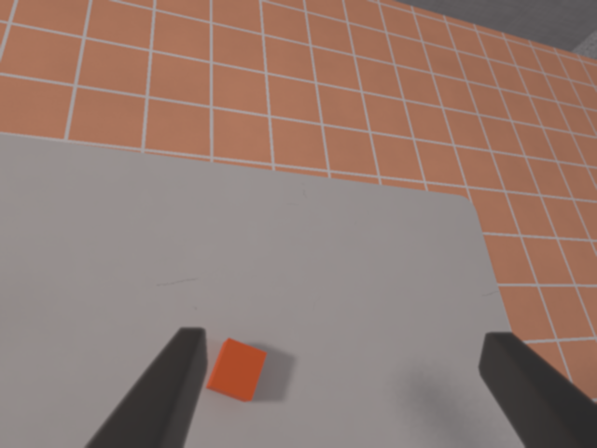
What depth does the camera see the block at column 237, row 371 at? Tell me briefly.
=> Looks like 164 millimeters.
What depth does the camera see the spot at pixel column 61, row 334 at? Tell me briefly.
=> Looks like 160 millimeters.
What depth does the camera see the spot at pixel column 238, row 212 at? Tell me briefly.
=> Looks like 210 millimeters.
